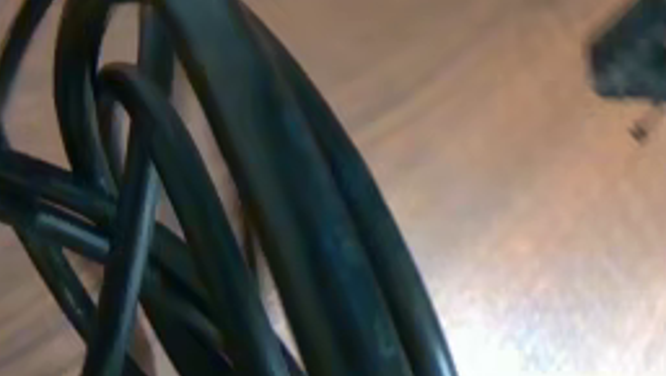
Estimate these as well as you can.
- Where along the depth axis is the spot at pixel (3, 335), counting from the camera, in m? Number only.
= 0.262
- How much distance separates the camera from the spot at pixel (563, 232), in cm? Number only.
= 43.5
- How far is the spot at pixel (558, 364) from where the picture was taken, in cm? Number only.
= 40.0
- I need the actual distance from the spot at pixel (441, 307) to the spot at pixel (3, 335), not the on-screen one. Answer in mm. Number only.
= 176
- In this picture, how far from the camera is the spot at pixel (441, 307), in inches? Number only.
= 14.4
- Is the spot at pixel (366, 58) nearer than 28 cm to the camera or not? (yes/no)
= no
